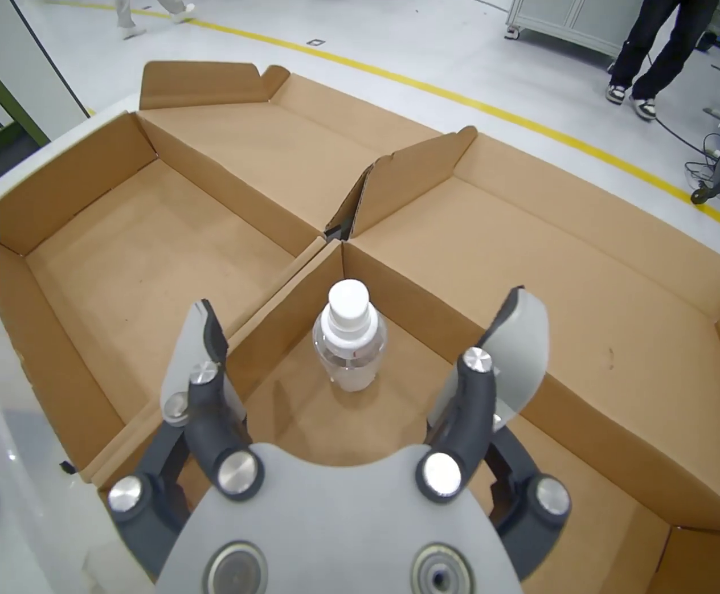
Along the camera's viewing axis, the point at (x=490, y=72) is 1.66 meters out.
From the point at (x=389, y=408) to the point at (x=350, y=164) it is 0.25 meters.
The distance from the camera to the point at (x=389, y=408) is 0.21 meters.
